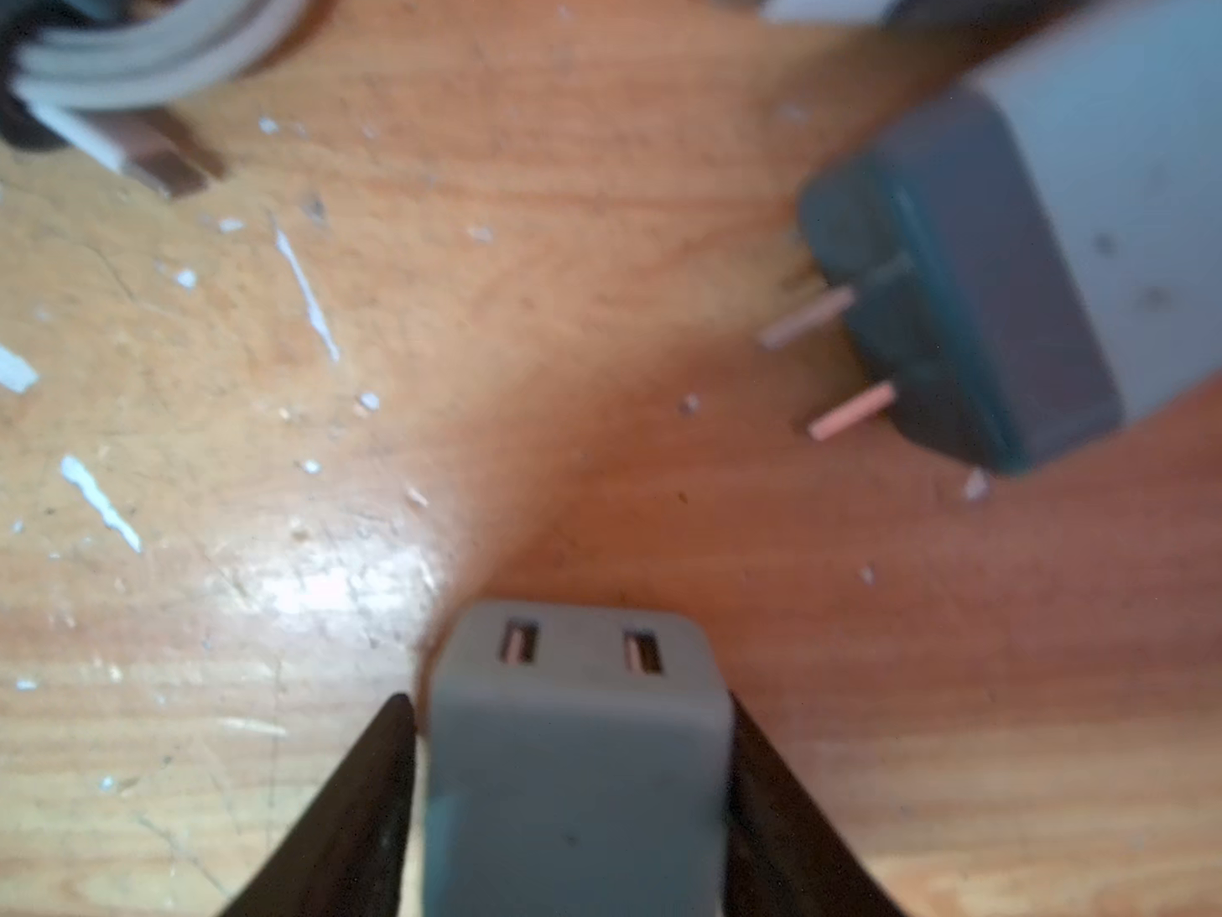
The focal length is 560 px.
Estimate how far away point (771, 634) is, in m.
0.10
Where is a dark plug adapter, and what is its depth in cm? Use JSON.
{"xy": [1114, 216], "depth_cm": 5.9}
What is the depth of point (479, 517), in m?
0.10
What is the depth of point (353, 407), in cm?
9.4
